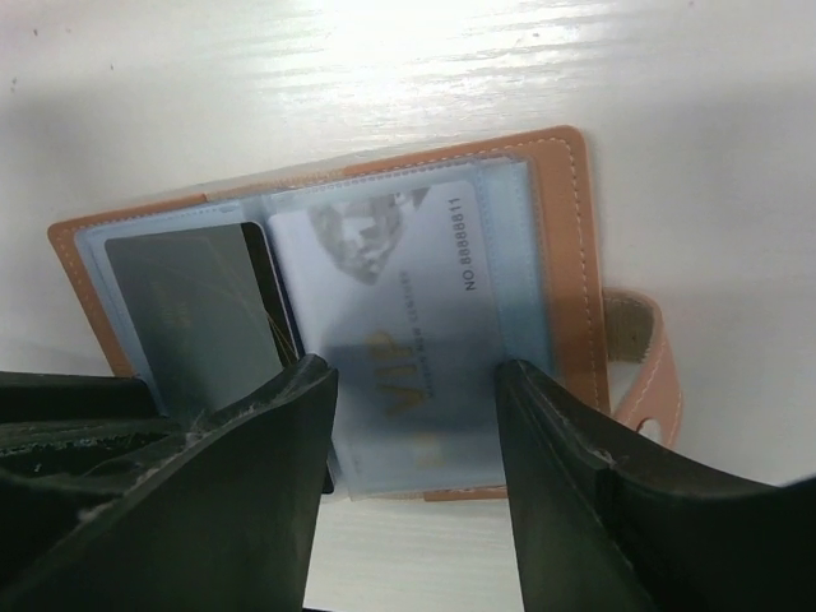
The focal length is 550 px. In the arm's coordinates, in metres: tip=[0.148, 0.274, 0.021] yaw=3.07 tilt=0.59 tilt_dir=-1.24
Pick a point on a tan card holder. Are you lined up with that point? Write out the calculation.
Tan card holder: at (568, 255)
Spot straight below the gripper: (417, 363)
Offset right in the picture ~ 0.038 m
Offset up in the picture ~ 0.032 m
Picture right, in the arm's axes = (cos(yaw), sin(yaw)) = (cos(3.07), sin(3.07)) = (-0.997, 0.072)
Picture up, in the arm's axes = (-sin(yaw), cos(yaw)) = (-0.072, -0.997)
Move = offset right * picture right + offset up * picture up = 0.038 * (-0.997, 0.072) + 0.032 * (-0.072, -0.997) = (-0.040, -0.029) m
New position = tip + move = (0.148, 0.274) + (-0.040, -0.029) = (0.108, 0.245) m
Distance to move = sqrt((-0.040)**2 + (-0.029)**2) = 0.049 m
Lined up (within 0.02 m)? 0.049 >= 0.02, so no
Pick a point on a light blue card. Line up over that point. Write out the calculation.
Light blue card: at (395, 306)
Spot straight below the gripper: (417, 363)
Offset right in the picture ~ -0.006 m
Offset up in the picture ~ 0.016 m
Picture right, in the arm's axes = (cos(yaw), sin(yaw)) = (cos(3.07), sin(3.07)) = (-0.997, 0.072)
Picture up, in the arm's axes = (-sin(yaw), cos(yaw)) = (-0.072, -0.997)
Move = offset right * picture right + offset up * picture up = -0.006 * (-0.997, 0.072) + 0.016 * (-0.072, -0.997) = (0.005, -0.016) m
New position = tip + move = (0.148, 0.274) + (0.005, -0.016) = (0.153, 0.258) m
Distance to move = sqrt(0.005**2 + (-0.016)**2) = 0.017 m
Already lined up (within 0.02 m)? 0.017 < 0.02, so yes
